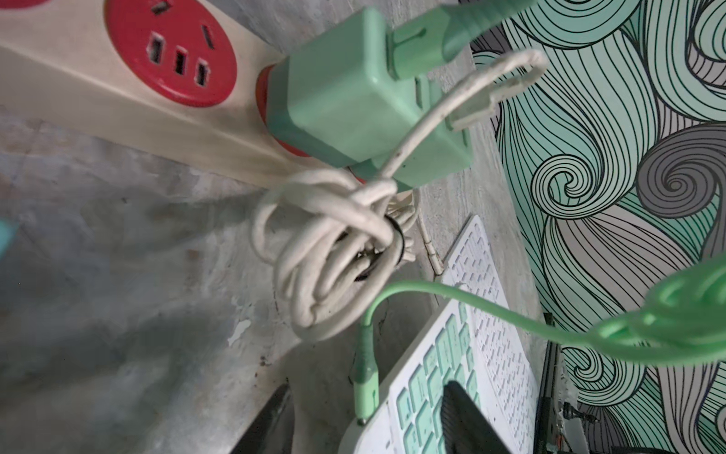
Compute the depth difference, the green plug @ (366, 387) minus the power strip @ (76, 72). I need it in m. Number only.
0.038
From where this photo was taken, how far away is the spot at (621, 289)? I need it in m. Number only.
0.553
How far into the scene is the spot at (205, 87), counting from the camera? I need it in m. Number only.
0.098
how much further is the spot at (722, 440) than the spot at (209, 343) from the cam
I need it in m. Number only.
0.408
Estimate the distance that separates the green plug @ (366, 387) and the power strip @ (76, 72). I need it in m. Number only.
0.120
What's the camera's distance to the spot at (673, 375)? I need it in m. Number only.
0.536
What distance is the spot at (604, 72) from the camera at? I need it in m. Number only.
0.491
